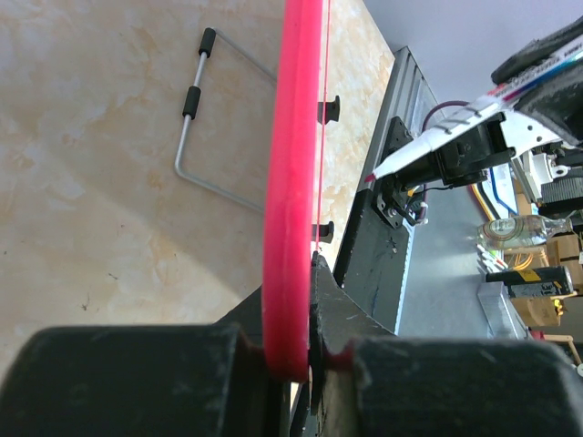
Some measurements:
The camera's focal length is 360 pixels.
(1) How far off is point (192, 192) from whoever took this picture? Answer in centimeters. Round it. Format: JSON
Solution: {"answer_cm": 28}
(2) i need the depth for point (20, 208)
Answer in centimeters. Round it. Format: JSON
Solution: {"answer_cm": 19}
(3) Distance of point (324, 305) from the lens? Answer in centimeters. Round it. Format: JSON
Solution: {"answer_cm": 9}
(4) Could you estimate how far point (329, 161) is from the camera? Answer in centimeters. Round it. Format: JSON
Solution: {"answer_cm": 43}
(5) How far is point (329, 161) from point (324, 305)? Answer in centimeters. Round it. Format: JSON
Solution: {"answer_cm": 35}
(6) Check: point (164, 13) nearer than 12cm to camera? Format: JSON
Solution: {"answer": false}
